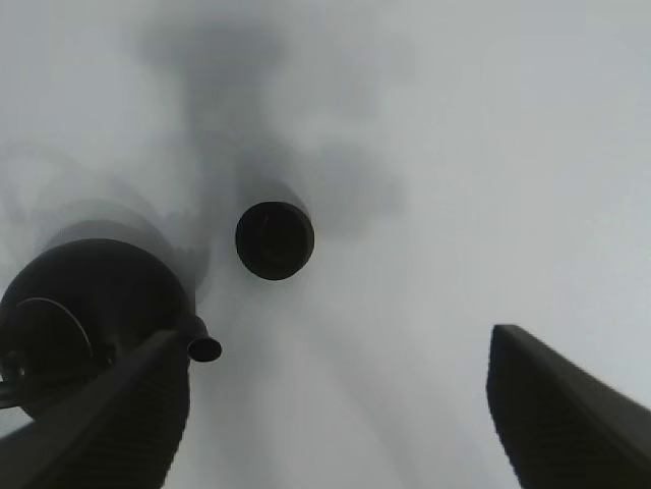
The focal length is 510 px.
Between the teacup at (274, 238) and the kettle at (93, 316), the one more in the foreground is the kettle.
